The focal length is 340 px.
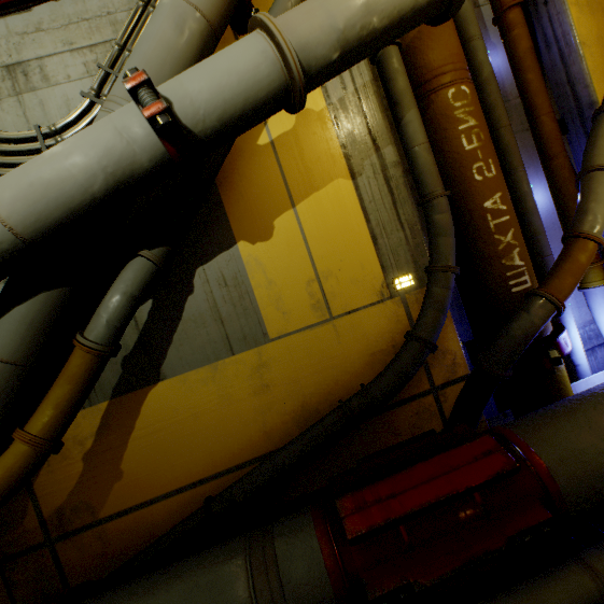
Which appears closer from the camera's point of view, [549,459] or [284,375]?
[549,459]

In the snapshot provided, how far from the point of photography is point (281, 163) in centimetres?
340

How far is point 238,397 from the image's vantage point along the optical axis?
3.41 metres

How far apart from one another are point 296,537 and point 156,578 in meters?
1.02

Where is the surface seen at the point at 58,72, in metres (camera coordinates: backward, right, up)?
(-3.16, -2.27, 2.15)

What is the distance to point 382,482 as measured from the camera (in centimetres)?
255

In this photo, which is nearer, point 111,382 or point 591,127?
point 111,382

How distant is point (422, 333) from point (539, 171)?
276 centimetres

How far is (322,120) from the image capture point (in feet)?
11.3

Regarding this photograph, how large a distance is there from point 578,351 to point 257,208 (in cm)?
384

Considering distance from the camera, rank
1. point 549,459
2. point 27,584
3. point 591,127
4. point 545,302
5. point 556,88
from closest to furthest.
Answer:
point 549,459 → point 545,302 → point 27,584 → point 591,127 → point 556,88

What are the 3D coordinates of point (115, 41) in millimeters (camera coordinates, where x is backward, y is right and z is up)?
(-3140, -1737, 2433)

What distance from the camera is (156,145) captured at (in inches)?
84.6

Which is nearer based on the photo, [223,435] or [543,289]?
[543,289]

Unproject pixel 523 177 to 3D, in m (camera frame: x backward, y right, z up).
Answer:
(-3.73, 2.44, 1.38)

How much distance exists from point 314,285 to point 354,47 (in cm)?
198

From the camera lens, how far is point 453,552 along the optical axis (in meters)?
2.21

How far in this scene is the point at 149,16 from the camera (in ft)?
10.3

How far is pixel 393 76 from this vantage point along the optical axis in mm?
3254

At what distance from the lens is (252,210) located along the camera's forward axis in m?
3.38

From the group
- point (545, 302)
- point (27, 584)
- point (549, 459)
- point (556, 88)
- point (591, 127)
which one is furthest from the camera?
point (556, 88)

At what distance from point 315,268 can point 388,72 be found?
2.02 meters

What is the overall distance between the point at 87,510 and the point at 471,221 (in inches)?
182
